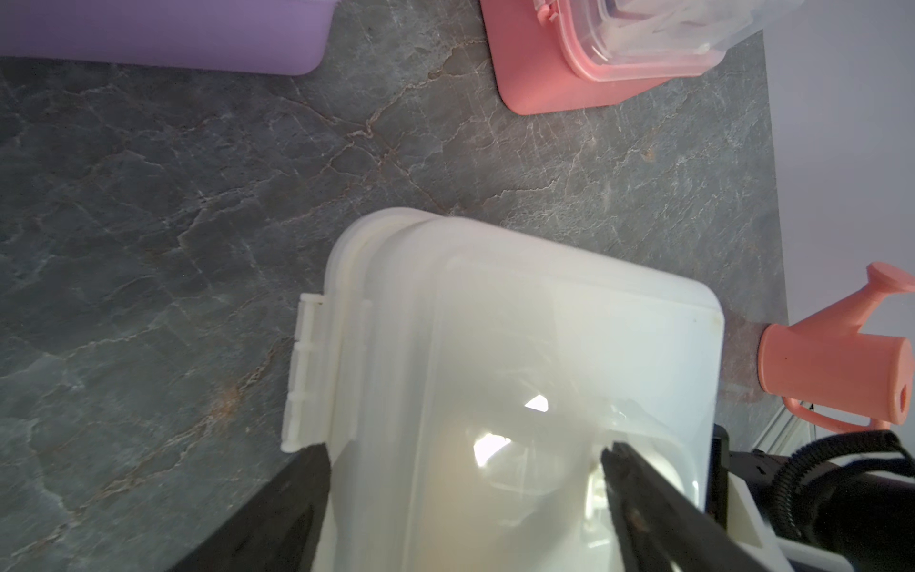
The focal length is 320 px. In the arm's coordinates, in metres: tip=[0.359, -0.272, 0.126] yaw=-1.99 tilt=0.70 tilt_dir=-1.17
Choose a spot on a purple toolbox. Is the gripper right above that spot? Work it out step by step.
Purple toolbox: pixel (265, 36)
Where the gripper would land: (461, 463)
Error right in the image ≈ -0.053 m
Error up in the image ≈ 0.144 m
Image right, in the arm's axes = (cos(yaw), sin(yaw)) = (cos(-1.99), sin(-1.99)) = (-0.407, -0.913)
Image up, in the arm's axes = (-sin(yaw), cos(yaw)) = (0.913, -0.407)
Move = error right × image right + error up × image up = -0.053 × (-0.407, -0.913) + 0.144 × (0.913, -0.407) = (0.153, -0.010) m
New position = tip + move = (0.359, -0.272) + (0.153, -0.010) = (0.512, -0.282) m
Length of the move = √(0.153² + (-0.010)²) = 0.153 m
Lined up (within 0.02 m)? 0.153 ≥ 0.02, so no
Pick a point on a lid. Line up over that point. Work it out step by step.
Lid: pixel (621, 38)
Where the gripper would land: (461, 463)
Error right in the image ≈ 0.107 m
Error up in the image ≈ 0.172 m
Image right, in the arm's axes = (cos(yaw), sin(yaw)) = (cos(-1.99), sin(-1.99)) = (-0.407, -0.913)
Image up, in the arm's axes = (-sin(yaw), cos(yaw)) = (0.913, -0.407)
Move = error right × image right + error up × image up = 0.107 × (-0.407, -0.913) + 0.172 × (0.913, -0.407) = (0.113, -0.168) m
New position = tip + move = (0.359, -0.272) + (0.113, -0.168) = (0.472, -0.440) m
Length of the move = √(0.113² + (-0.168)²) = 0.202 m
Lined up before moving (within 0.02 m)? 0.202 ≥ 0.02, so no
